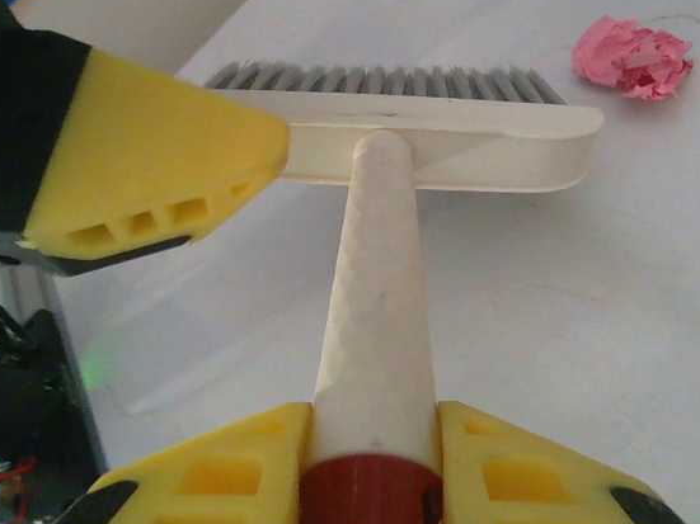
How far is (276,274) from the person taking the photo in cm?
31.7

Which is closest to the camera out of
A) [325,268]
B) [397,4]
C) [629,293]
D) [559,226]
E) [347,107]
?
[347,107]

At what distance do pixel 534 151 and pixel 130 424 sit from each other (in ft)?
0.961

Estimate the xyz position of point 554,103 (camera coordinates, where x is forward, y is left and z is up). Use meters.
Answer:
(0.174, -0.073, 0.057)

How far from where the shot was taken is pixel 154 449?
11.91 inches

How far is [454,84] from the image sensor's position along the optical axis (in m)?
0.194

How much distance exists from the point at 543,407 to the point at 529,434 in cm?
13.8

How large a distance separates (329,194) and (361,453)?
26.0 centimetres

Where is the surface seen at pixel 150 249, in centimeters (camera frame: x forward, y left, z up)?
(13.3, 5.3, 0.3)

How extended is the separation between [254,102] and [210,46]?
407 millimetres

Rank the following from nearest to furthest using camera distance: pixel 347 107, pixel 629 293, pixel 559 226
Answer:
1. pixel 347 107
2. pixel 629 293
3. pixel 559 226

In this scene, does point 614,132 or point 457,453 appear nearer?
point 457,453

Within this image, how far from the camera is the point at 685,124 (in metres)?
0.227

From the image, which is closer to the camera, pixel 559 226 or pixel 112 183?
pixel 112 183

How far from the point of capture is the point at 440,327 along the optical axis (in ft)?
0.802

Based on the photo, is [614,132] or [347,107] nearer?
[347,107]

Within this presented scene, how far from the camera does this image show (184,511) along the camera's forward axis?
64 mm

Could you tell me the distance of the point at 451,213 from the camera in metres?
0.271

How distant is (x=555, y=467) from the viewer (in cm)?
7.2

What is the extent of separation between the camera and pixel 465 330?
0.779ft

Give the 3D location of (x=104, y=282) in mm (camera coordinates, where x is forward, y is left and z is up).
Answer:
(412, 200, -16)
